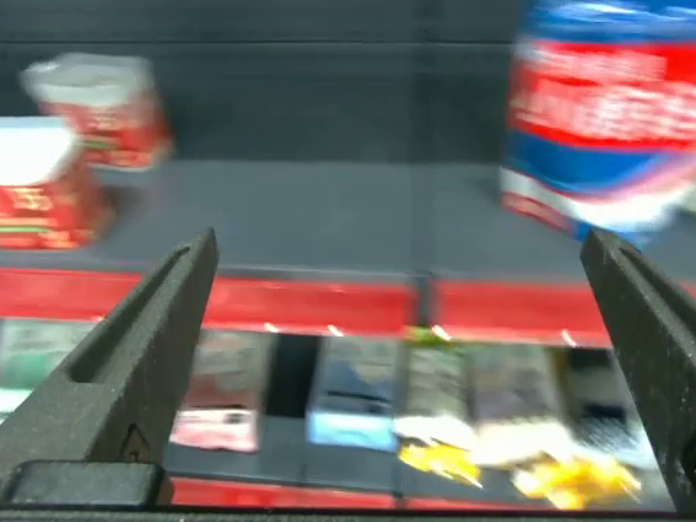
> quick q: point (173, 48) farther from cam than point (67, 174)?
Yes.
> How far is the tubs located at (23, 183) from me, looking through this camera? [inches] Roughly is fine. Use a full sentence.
From the lens, the tubs located at (23, 183) is about 13 in away.
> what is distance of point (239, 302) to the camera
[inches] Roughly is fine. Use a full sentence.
From the viewpoint of this photo, point (239, 302) is 14 in away.
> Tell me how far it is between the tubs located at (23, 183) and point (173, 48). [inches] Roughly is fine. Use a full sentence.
A string stretched from the tubs located at (23, 183) to point (173, 48) would measure 11 in.
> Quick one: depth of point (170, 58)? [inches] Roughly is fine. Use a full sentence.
The estimated depth of point (170, 58) from the camera is 22 in.
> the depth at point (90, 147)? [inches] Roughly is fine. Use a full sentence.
Seen from the camera, point (90, 147) lies at a depth of 17 in.
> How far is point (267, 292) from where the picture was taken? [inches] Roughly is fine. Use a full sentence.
Point (267, 292) appears at a camera distance of 13 in.
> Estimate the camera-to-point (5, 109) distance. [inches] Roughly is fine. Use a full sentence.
The estimated depth of point (5, 109) from the camera is 22 in.
